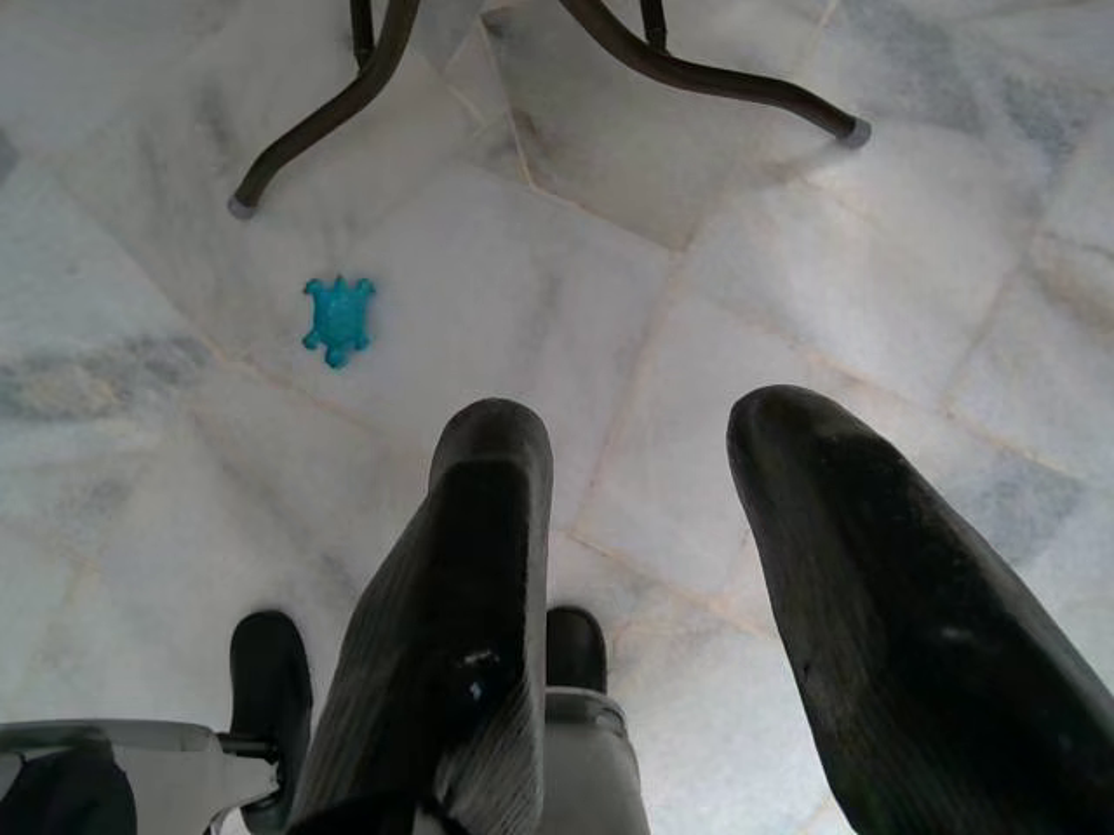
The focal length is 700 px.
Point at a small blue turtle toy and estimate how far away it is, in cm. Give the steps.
Pixel: (336, 317)
Edge pixels: (336, 368), (339, 277)
Apparent size = √((339 − 336)² + (368 − 277)²) = 91 px
Physical size ≈ 8.7 cm
Distance = focal length × physical size / apparent size = 700 × 8.7 / 91 = 66.9 cm
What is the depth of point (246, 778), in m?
0.506
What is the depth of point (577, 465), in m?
0.639
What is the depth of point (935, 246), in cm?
65.2
